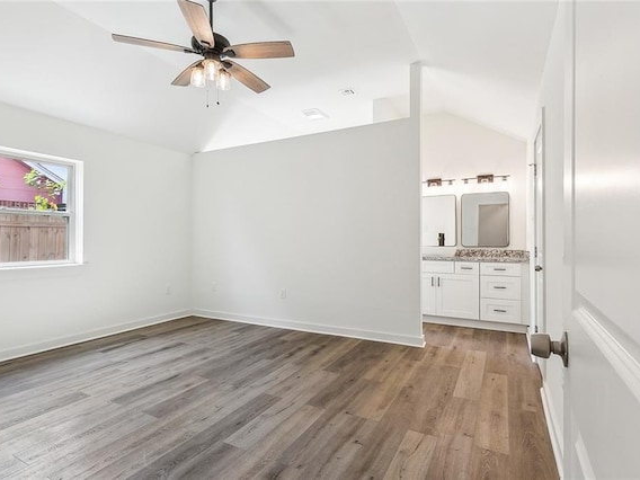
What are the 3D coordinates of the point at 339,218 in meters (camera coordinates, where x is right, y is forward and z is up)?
(0.25, 4.27, 0.28)

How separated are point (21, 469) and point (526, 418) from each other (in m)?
3.05

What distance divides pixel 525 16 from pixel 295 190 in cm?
304

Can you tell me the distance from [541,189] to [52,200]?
5.10 metres

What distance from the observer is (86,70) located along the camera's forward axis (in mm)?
3324

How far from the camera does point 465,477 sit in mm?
1724

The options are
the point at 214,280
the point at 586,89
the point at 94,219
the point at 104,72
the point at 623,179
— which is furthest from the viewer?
the point at 214,280

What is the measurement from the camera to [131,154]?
460cm

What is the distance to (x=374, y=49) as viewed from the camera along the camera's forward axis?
3299mm

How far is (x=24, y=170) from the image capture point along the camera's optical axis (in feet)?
12.1

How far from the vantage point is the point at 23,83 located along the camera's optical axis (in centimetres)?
320

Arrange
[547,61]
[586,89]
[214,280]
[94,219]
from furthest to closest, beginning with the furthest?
[214,280] > [94,219] > [547,61] > [586,89]

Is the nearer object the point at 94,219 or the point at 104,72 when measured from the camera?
the point at 104,72

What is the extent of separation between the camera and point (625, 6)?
38 cm

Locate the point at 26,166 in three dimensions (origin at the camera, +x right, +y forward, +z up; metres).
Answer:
(-3.29, 3.71, 0.83)

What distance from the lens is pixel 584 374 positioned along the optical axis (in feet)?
1.81

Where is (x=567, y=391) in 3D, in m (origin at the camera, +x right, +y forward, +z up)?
(0.53, 0.71, -0.33)

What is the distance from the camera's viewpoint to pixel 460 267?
4.57 m

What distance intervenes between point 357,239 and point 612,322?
3731mm

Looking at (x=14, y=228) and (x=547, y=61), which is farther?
(x=14, y=228)

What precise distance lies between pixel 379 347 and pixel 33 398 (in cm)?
313

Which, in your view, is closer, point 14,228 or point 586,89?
point 586,89

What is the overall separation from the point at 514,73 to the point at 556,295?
6.65ft
